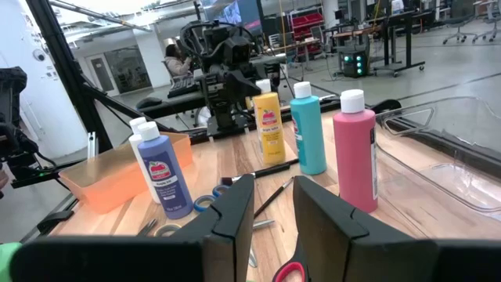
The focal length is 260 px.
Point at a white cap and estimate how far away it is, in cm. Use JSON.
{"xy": [352, 96], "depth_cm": 29.9}
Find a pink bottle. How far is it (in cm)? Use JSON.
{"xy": [355, 118], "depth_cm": 29.8}
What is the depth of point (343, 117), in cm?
30.8
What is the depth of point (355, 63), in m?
4.529
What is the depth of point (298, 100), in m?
0.421
